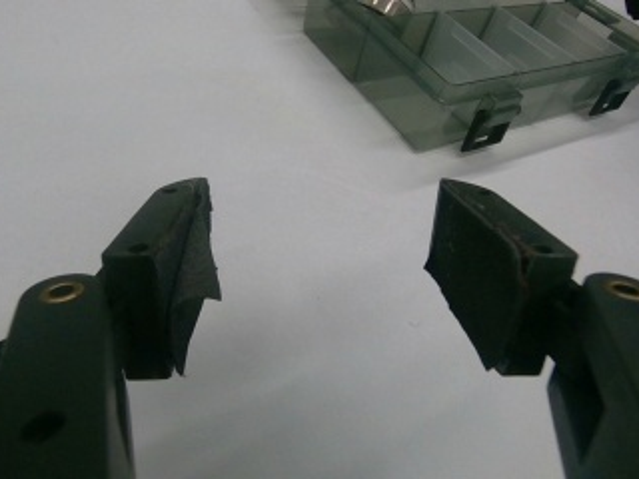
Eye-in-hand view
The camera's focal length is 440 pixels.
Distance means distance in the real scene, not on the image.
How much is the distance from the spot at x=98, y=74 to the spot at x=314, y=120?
11.2 centimeters

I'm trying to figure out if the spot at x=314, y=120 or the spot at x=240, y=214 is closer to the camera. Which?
the spot at x=240, y=214

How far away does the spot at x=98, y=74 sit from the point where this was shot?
21.3 centimeters

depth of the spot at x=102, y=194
17.0 centimeters

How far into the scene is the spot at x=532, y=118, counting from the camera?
26.7 centimeters

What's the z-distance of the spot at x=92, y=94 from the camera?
20.4 centimeters

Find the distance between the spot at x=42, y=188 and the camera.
16.5 centimeters

